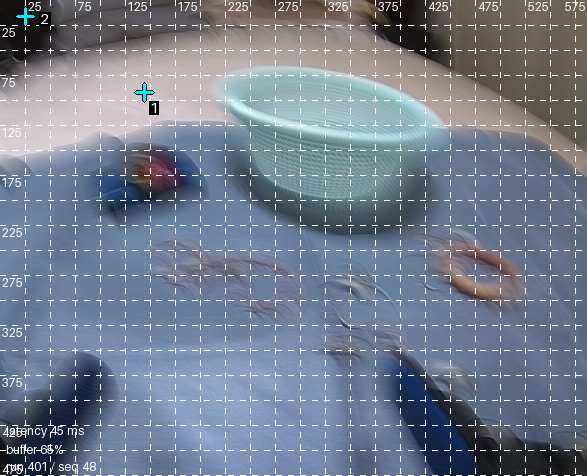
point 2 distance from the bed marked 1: 1.455 meters.
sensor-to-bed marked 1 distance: 0.549 meters.
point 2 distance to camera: 1.081 meters.
